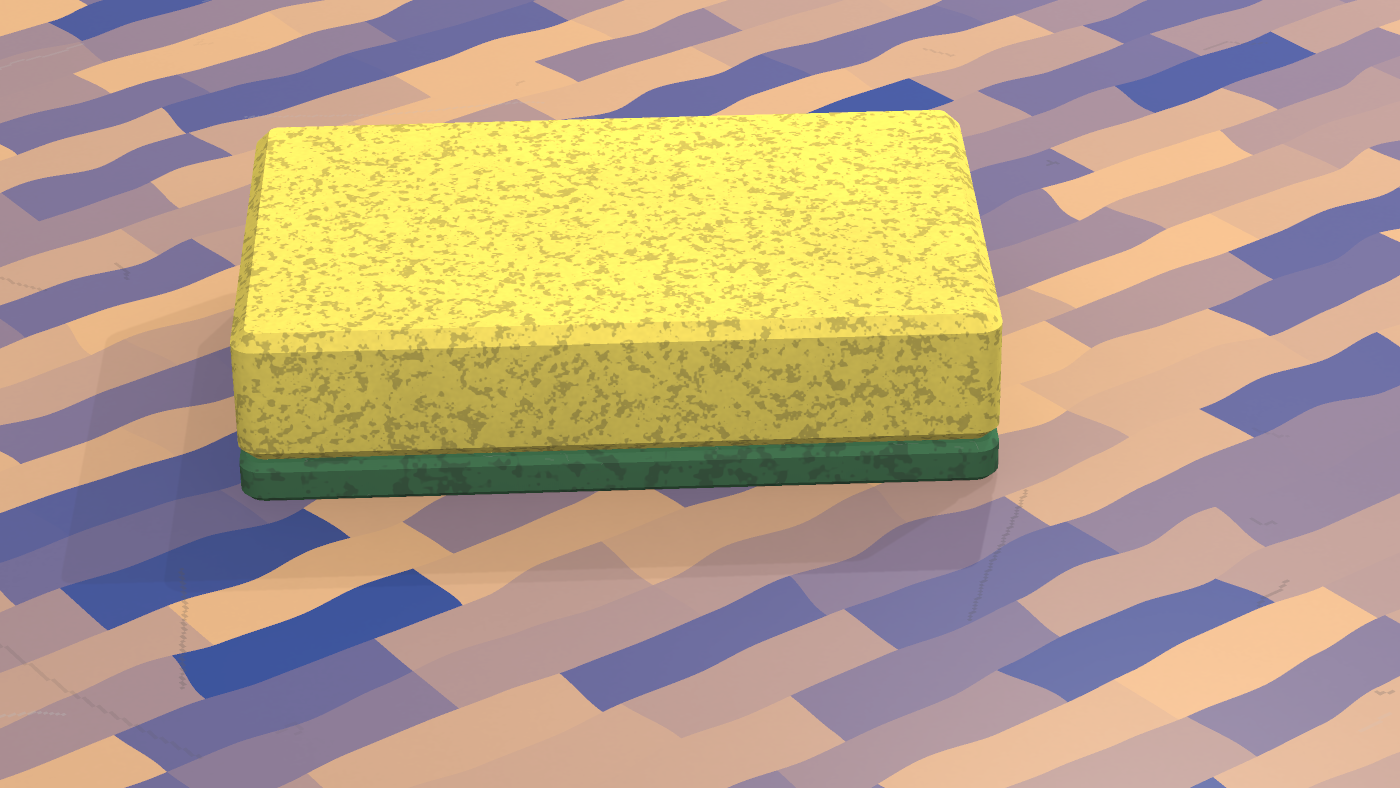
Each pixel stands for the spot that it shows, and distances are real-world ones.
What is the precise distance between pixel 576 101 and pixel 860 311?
0.131 metres

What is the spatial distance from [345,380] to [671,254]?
50 millimetres

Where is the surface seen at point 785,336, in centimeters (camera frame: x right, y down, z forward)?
(1.1, -0.8, 53.7)

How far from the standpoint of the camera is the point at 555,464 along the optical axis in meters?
0.545

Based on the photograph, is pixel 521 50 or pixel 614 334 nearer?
pixel 614 334

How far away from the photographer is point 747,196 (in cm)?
56.9

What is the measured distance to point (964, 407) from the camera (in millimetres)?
543

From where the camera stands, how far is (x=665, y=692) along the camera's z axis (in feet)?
1.657

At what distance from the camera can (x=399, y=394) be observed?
539 mm

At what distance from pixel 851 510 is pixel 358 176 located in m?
0.091

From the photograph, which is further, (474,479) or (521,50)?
(521,50)

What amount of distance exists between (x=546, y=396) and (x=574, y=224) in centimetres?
3.3

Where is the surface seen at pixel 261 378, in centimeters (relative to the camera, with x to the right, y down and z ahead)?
(-5.9, -0.2, 53.7)

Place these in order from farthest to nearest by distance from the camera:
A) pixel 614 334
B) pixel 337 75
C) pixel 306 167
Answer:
pixel 337 75
pixel 306 167
pixel 614 334

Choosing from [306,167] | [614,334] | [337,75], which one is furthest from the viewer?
[337,75]

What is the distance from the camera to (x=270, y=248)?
21.93 inches

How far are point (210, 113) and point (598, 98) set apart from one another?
2.50 inches

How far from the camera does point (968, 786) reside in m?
0.487

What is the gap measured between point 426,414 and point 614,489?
28 millimetres

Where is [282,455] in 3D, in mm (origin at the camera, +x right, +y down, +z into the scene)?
(-57, 8, 544)

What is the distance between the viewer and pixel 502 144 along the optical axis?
1.920ft

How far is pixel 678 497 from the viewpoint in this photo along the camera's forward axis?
0.547 m

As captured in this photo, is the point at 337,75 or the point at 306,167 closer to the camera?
the point at 306,167
